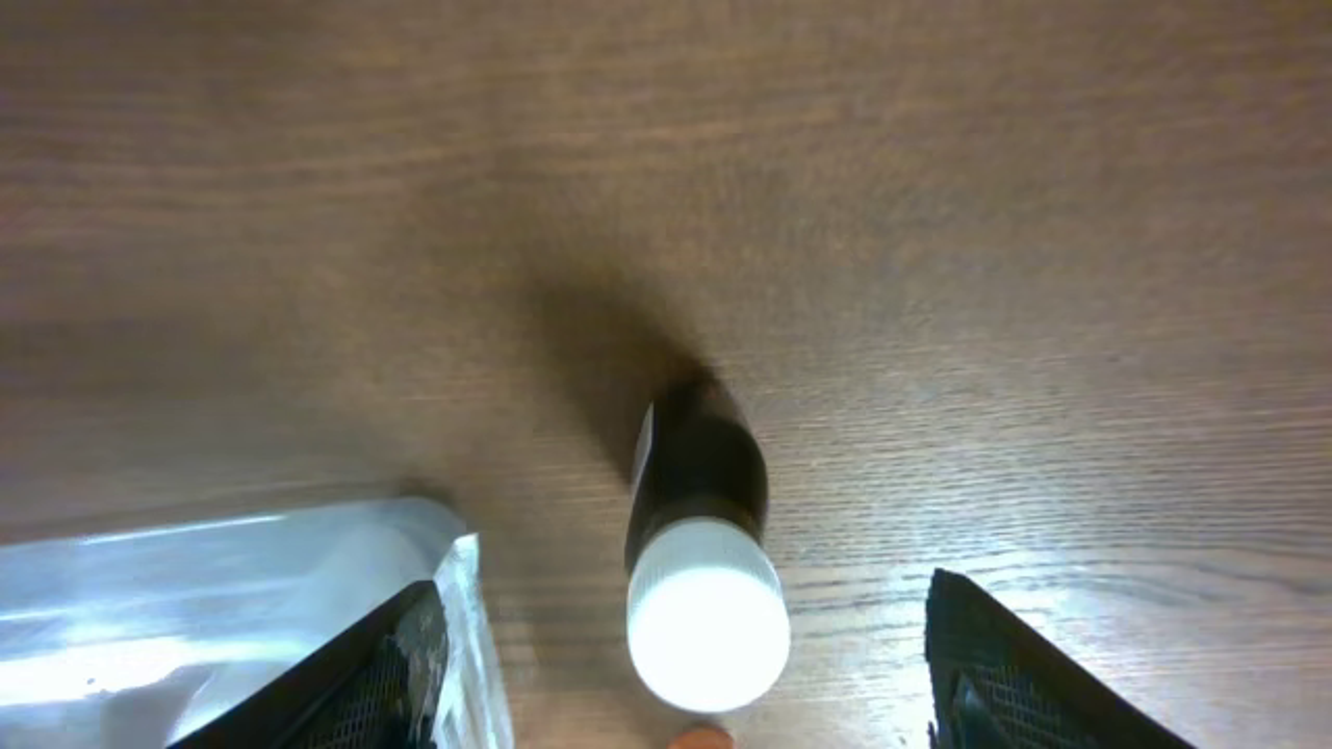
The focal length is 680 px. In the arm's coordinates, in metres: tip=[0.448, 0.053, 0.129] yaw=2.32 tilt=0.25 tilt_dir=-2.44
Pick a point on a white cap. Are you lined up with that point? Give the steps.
White cap: at (710, 625)
Spot straight below the gripper: (657, 467)
Offset right in the picture ≈ 0.010 m
Offset up in the picture ≈ -0.015 m
Picture right, in the arm's axes = (cos(yaw), sin(yaw)) = (cos(2.32), sin(2.32)) = (-0.681, 0.732)
Picture up, in the arm's axes = (-sin(yaw), cos(yaw)) = (-0.732, -0.681)
Move = offset right × picture right + offset up × picture up = 0.010 × (-0.681, 0.732) + (-0.015) × (-0.732, -0.681) = (0.004, 0.018) m
Goal = tip + move = (0.448, 0.053) + (0.004, 0.018) = (0.452, 0.071) m
Distance to move = √(0.004² + 0.018²) = 0.018 m
Lined up (within 0.02 m)? 0.018 < 0.02, so yes
